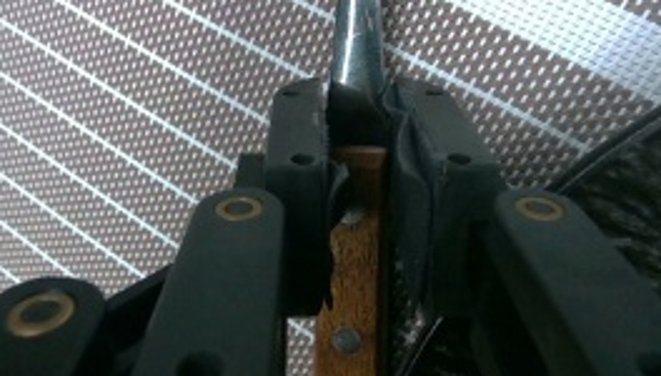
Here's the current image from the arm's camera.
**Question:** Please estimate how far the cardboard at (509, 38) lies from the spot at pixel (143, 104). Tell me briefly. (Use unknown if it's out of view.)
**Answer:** unknown

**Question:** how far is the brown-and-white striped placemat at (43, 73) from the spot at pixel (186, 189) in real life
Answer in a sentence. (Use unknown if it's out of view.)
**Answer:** The spot at pixel (186, 189) and the brown-and-white striped placemat at (43, 73) sit about 1.9 inches from each other.

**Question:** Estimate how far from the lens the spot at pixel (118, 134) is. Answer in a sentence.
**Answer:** From the viewpoint of this photo, the spot at pixel (118, 134) is 5.1 inches away.

